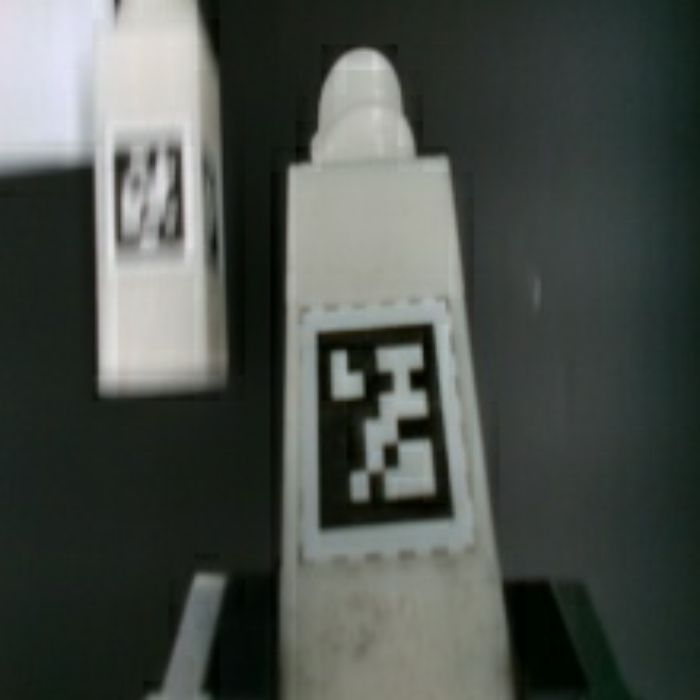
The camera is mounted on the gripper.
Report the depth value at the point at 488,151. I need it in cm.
Around 18.2 centimetres
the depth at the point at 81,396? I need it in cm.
Around 17.2 centimetres
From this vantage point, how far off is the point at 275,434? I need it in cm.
Around 17.5 centimetres
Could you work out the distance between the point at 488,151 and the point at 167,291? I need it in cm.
Around 11.4 centimetres
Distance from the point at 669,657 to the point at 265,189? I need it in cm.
Around 17.3 centimetres
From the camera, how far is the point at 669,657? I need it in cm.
Around 18.1 centimetres
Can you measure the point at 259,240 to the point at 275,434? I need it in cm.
Around 3.9 centimetres
